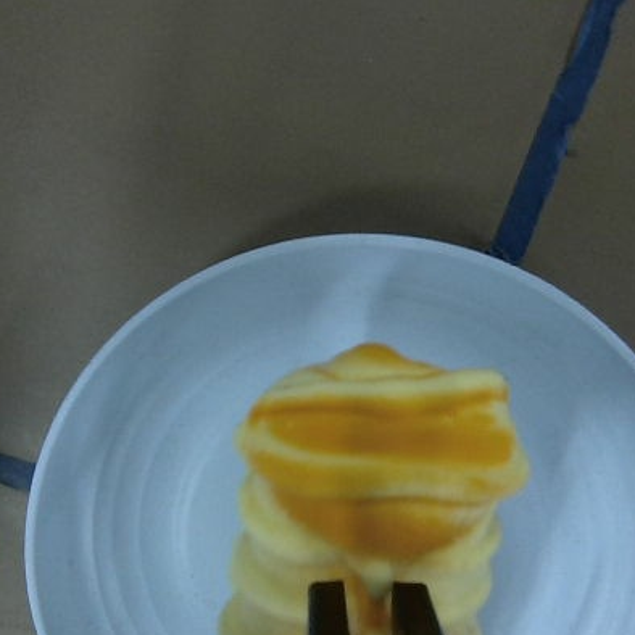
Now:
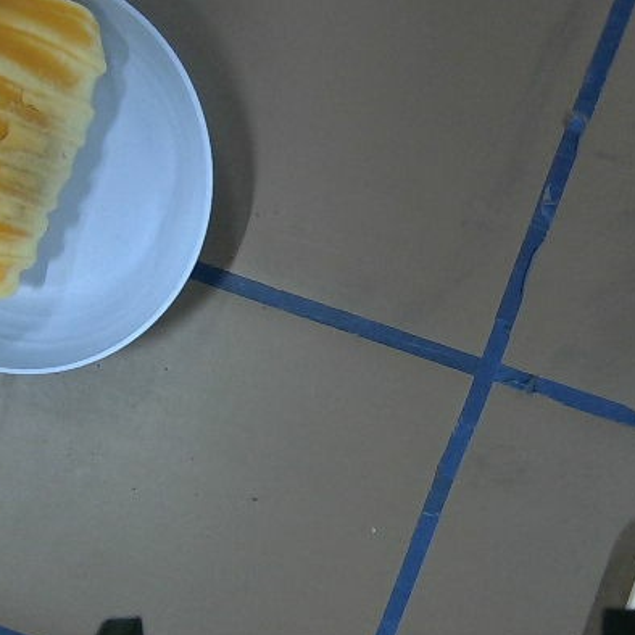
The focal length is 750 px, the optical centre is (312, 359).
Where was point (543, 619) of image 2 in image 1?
out of view
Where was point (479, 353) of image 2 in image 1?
out of view
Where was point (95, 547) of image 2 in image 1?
out of view
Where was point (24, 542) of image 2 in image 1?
out of view
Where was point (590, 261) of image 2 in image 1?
out of view
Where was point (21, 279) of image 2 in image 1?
out of view
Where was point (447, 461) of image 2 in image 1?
out of view
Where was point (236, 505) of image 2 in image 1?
out of view
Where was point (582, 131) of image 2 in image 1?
out of view
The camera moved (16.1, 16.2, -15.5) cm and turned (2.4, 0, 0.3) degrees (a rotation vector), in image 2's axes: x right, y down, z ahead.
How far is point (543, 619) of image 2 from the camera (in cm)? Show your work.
Match in image 1: out of view, so can't triangulate
Depth ≈ 40.5 cm
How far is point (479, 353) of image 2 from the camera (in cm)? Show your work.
Match in image 1: out of view, so can't triangulate
Depth ≈ 38.8 cm
